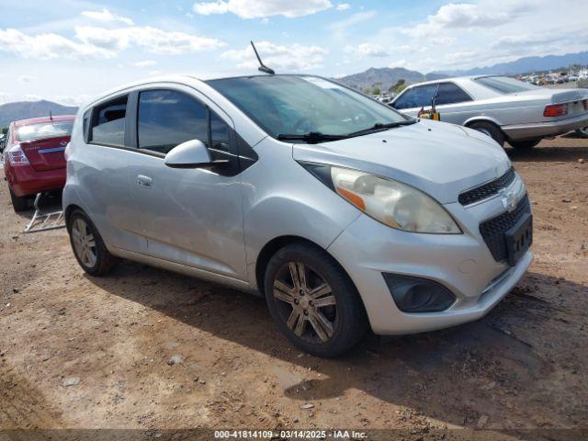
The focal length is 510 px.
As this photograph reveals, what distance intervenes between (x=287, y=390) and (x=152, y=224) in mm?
1681

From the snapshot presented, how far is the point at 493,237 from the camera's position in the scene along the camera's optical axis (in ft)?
8.75

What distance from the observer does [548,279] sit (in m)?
3.73

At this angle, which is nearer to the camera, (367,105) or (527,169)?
(367,105)

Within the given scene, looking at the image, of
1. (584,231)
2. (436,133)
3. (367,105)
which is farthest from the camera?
(584,231)

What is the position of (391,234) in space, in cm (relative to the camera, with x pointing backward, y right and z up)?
(-251, 48, -7)

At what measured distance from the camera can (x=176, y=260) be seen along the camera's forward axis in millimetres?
3686

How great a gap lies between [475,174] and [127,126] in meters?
2.64

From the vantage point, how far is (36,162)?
8.02 m

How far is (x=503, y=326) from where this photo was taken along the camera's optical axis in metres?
3.11

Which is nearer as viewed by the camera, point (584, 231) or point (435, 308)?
point (435, 308)

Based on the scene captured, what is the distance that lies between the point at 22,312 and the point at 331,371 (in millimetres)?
2854

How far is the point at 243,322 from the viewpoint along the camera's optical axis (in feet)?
11.8

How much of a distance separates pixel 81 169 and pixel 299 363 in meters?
2.69

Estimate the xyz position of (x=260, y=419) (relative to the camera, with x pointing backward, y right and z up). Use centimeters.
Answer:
(-254, -17, -100)

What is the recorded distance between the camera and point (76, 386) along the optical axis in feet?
9.97

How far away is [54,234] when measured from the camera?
683cm

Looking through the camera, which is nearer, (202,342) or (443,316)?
(443,316)

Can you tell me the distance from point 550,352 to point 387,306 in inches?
39.8

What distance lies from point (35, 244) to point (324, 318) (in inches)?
195

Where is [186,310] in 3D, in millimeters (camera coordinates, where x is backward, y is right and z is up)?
(-3908, -834, -692)

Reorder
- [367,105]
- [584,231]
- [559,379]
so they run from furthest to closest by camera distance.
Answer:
[584,231] → [367,105] → [559,379]

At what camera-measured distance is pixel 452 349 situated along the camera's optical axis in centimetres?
293
